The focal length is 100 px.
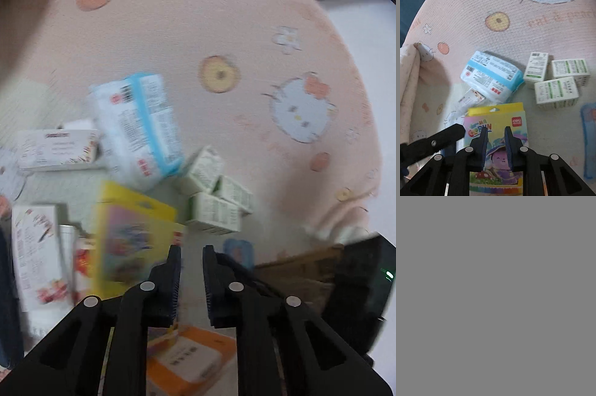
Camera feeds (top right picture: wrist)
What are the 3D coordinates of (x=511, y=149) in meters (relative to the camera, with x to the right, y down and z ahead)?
(0.013, 0.046, 0.084)

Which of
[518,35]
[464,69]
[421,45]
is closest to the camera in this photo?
[518,35]

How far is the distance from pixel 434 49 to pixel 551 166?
53.4cm

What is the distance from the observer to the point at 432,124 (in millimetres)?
440

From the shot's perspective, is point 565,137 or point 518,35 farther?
point 518,35

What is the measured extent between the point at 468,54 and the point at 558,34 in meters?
0.301

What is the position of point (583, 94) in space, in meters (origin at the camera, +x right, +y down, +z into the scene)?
(0.191, -0.010, 0.173)

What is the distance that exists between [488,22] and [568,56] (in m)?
0.239

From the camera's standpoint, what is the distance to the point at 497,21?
0.748ft

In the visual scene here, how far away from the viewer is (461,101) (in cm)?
34.2

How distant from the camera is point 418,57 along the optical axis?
40.6 cm

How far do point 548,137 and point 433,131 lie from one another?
1.580ft

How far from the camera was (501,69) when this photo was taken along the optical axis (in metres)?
0.258

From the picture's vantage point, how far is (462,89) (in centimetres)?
41.4

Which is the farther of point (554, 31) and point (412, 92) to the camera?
point (412, 92)

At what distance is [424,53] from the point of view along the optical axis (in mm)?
399

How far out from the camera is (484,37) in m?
0.277

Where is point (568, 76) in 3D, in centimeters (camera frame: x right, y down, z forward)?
(14.1, -4.5, 17.0)

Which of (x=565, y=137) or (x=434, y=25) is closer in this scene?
(x=565, y=137)

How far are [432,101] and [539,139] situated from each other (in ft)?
1.976

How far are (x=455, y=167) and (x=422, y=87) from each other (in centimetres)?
67.2

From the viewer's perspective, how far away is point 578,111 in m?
0.167

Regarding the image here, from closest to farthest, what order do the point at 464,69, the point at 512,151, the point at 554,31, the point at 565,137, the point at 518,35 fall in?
the point at 512,151 < the point at 565,137 < the point at 554,31 < the point at 518,35 < the point at 464,69
